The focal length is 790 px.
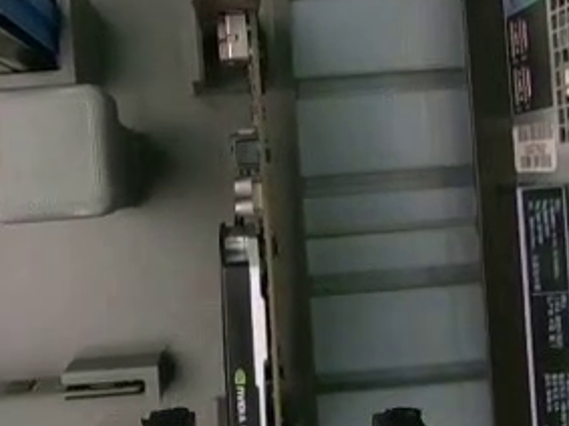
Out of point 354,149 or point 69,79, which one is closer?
point 69,79

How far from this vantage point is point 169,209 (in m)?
0.311

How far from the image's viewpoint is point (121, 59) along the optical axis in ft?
1.010

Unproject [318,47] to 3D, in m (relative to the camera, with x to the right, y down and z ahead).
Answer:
(0.014, -0.067, 0.317)

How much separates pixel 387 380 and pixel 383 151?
9.2 centimetres

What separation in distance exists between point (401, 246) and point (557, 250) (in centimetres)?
5.9

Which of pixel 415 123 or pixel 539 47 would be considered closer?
pixel 539 47

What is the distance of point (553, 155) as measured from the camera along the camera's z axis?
27.0cm

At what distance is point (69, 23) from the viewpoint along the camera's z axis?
0.267 meters

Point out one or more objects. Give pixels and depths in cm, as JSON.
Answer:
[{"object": "gpu", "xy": [246, 382], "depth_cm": 23.9}, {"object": "grey block", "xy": [49, 151], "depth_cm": 16.8}, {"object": "tray", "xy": [149, 254], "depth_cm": 31.1}]

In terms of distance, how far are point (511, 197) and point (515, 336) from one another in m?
0.054

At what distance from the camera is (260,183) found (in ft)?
0.770

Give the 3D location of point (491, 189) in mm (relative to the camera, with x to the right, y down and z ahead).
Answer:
(79, -9, 306)

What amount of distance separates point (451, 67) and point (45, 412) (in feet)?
0.695

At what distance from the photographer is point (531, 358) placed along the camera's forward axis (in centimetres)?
31.0

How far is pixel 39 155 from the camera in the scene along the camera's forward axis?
6.62 inches

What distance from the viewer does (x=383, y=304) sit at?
322 millimetres
